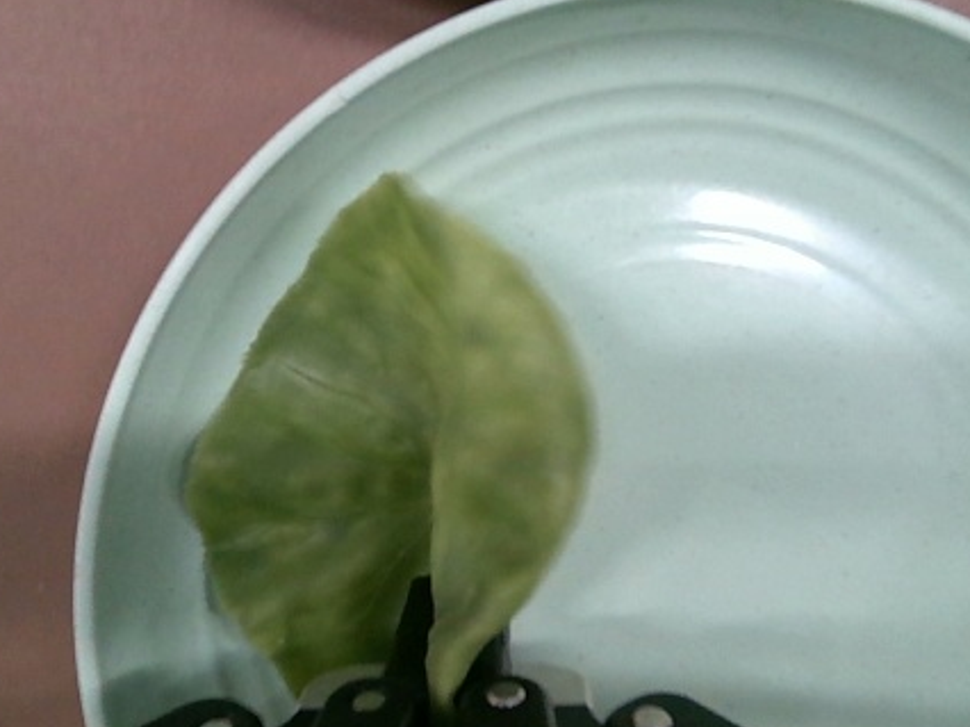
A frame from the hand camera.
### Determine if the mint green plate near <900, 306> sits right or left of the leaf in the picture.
Right.

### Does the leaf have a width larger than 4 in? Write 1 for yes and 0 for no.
0

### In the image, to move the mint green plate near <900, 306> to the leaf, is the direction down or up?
Down.

